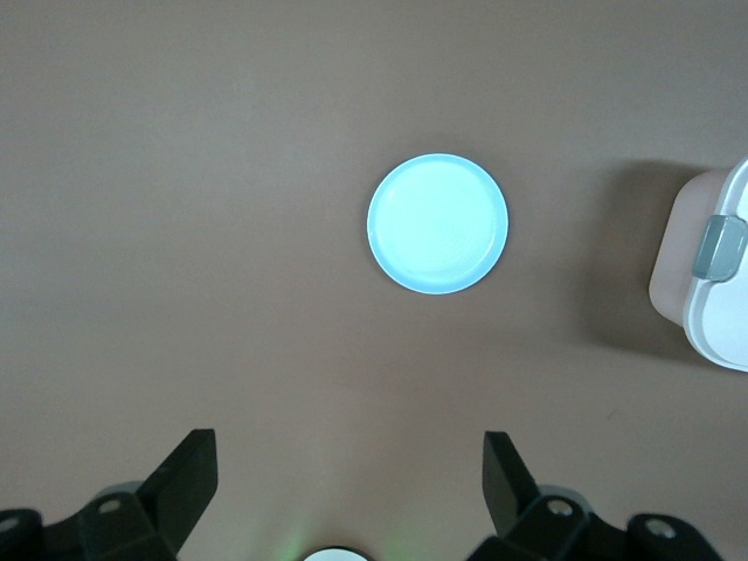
* **distance from camera to the blue plate at 437,224:** 0.610 m
* **width of the blue plate at 437,224:** 0.186 m
